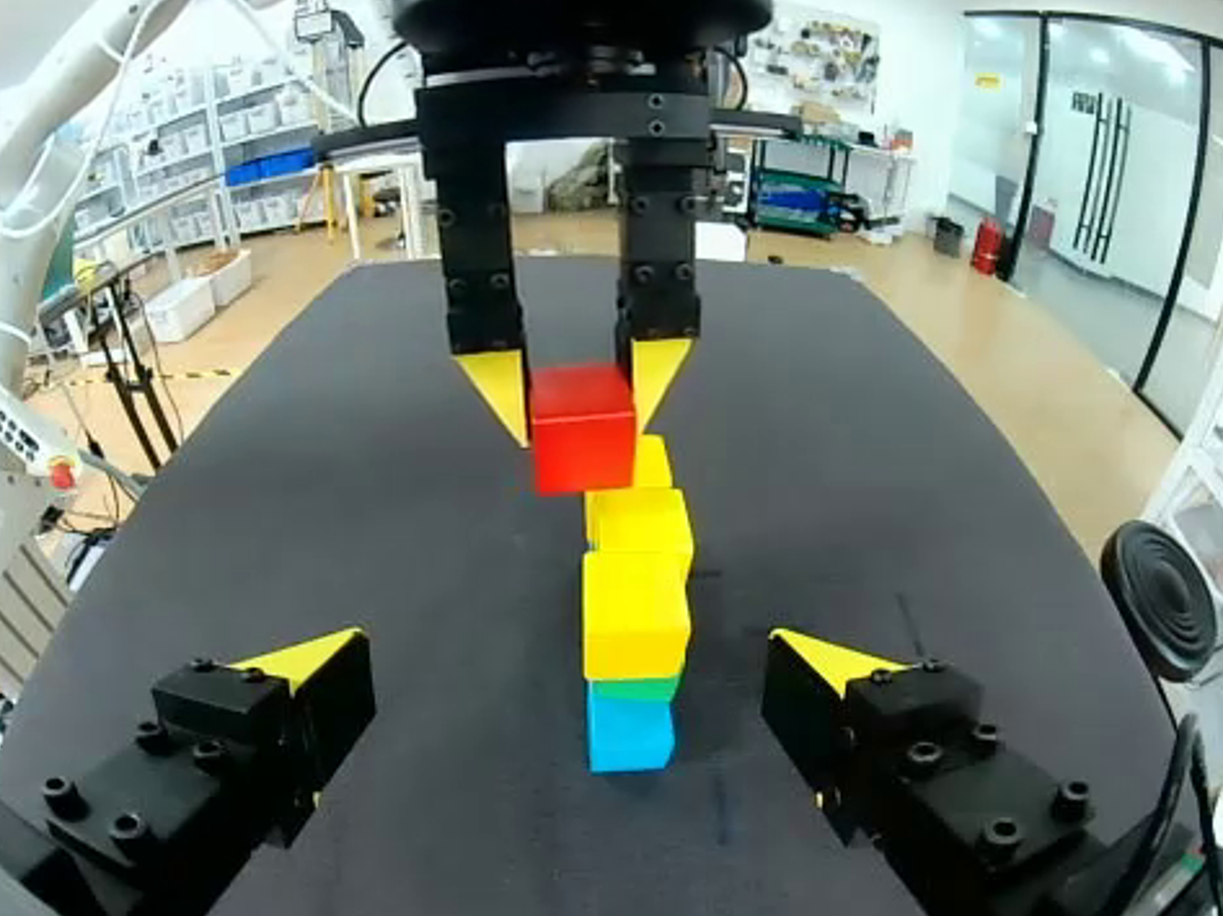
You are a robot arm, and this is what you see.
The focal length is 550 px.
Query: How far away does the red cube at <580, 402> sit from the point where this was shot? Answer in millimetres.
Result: Somewhere near 167 mm.
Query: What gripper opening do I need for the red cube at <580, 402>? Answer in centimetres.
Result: About 3.1 cm across.
